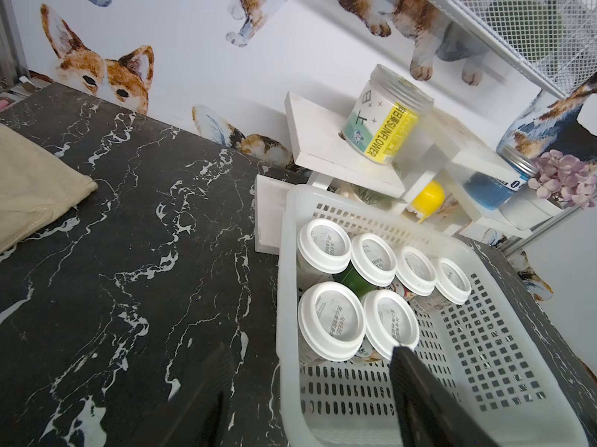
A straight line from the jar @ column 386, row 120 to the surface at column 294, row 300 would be 21.9 cm long.
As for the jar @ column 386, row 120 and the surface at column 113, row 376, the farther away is the jar @ column 386, row 120.
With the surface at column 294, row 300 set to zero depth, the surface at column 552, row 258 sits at 42.8 cm.
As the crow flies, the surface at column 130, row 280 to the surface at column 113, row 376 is 8.5 cm.
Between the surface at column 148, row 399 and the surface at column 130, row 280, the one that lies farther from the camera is the surface at column 130, row 280.
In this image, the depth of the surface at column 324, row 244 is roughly 31.9 cm.
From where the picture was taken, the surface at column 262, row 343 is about 28.7 cm away.
